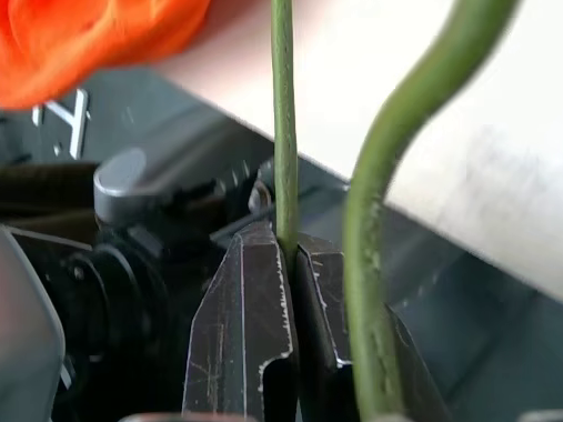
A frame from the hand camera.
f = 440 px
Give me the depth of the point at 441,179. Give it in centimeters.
13.5 centimeters
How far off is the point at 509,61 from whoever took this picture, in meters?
0.121 meters
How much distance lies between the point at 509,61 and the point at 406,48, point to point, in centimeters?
2.9 centimeters
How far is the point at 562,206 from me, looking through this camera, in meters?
0.118 meters
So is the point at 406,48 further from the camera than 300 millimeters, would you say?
No
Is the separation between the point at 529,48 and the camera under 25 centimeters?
Yes
